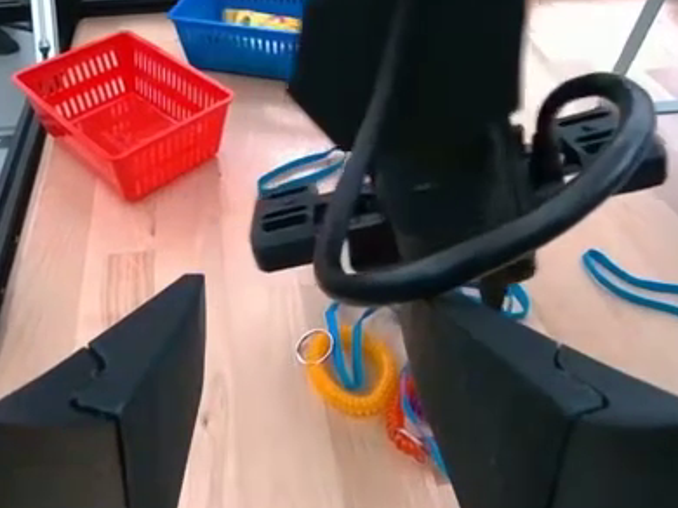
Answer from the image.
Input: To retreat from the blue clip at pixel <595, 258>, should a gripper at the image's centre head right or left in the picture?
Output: left
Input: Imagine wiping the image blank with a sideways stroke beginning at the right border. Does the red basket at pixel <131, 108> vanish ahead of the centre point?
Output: no
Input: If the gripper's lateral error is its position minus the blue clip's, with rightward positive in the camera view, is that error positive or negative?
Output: negative
